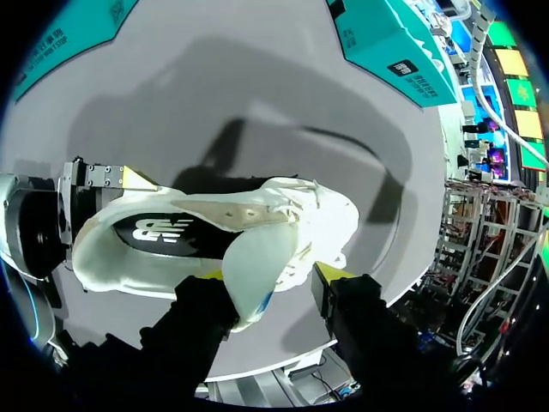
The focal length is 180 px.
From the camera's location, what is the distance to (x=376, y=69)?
258 millimetres

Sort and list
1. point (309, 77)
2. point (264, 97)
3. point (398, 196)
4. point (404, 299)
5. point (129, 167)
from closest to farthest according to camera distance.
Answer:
1. point (129, 167)
2. point (264, 97)
3. point (309, 77)
4. point (398, 196)
5. point (404, 299)

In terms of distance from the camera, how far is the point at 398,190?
340 mm

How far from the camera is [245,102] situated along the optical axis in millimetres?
197

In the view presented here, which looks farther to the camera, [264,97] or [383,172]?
[383,172]

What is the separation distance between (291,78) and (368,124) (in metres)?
0.162

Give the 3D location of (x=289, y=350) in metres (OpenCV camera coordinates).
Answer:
(0.023, 0.316, 0.278)

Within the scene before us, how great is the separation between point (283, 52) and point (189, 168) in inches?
8.29

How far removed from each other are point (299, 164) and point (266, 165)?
4.6cm

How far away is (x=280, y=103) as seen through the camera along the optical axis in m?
0.214

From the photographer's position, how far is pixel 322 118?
0.790 feet

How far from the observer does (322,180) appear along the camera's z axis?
25.1cm

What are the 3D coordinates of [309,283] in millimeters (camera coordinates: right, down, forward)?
(49, 137, 266)

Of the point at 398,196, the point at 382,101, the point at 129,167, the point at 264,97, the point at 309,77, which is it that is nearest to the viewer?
the point at 129,167

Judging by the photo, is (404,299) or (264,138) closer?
(264,138)

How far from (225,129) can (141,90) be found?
0.405 ft

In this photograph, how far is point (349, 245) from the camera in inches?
11.45

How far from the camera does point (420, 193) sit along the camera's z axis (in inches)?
15.75

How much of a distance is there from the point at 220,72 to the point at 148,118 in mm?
102

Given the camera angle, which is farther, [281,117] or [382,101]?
[382,101]

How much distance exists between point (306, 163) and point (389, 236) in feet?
0.887

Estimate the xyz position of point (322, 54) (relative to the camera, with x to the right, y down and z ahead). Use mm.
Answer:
(73, -241, 230)

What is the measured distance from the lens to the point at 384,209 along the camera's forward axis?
323 millimetres
